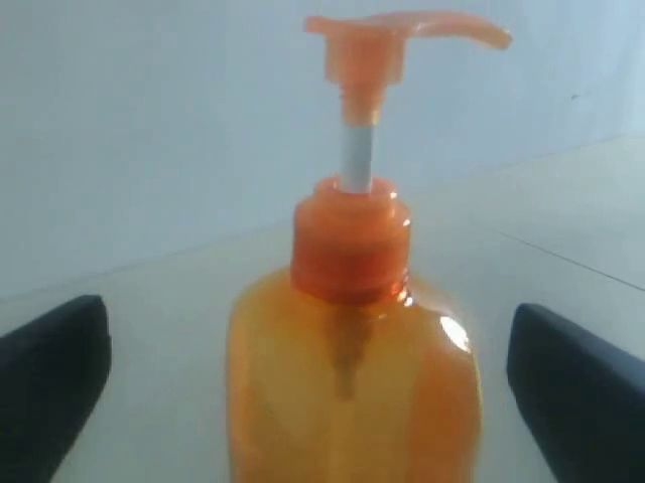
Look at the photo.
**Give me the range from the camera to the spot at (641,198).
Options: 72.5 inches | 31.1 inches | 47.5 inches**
31.1 inches

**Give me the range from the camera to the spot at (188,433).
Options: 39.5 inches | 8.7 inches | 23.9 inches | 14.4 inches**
14.4 inches

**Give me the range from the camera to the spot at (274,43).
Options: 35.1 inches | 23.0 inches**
23.0 inches

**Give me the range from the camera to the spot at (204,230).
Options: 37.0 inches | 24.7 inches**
24.7 inches

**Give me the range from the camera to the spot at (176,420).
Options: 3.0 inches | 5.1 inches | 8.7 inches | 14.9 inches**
14.9 inches

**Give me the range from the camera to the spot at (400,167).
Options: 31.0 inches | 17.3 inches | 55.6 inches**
31.0 inches

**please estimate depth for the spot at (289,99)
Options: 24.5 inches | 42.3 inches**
24.5 inches

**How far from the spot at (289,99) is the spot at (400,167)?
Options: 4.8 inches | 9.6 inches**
9.6 inches

